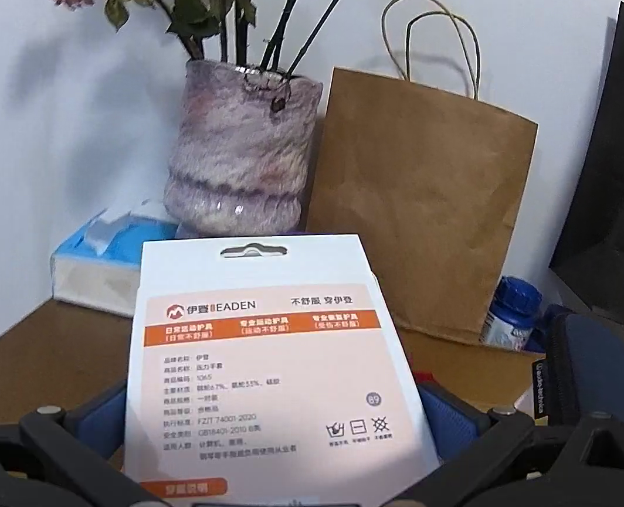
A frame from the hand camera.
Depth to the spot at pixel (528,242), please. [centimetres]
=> The camera is 45.6 centimetres from the spot at pixel (528,242).
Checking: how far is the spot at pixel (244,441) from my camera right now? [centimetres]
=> Roughly 11.8 centimetres from the viewpoint.
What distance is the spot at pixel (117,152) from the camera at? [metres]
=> Maybe 0.494 metres.
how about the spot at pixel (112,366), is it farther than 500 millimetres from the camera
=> No
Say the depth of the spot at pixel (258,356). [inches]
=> Close to 5.5 inches.
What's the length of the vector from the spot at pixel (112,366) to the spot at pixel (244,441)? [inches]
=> Just about 9.7 inches.
